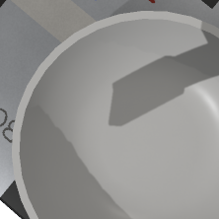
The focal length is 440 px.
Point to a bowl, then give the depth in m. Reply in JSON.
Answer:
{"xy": [152, 151], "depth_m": 0.187}

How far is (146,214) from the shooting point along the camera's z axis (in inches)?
7.38

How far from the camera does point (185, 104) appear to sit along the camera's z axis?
0.185 metres

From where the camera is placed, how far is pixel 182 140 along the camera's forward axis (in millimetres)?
186

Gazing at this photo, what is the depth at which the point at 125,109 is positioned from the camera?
188 millimetres
